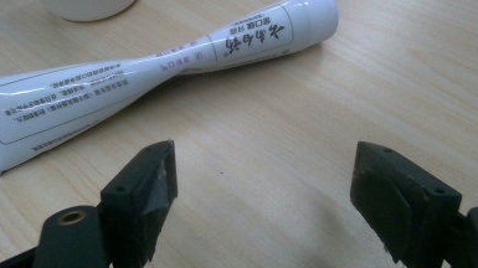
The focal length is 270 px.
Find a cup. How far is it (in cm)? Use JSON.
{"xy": [76, 5], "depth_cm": 17.1}
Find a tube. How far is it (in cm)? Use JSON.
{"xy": [39, 106], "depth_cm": 12.0}
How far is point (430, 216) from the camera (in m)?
0.06
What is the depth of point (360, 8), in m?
0.19
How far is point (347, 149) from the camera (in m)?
0.14
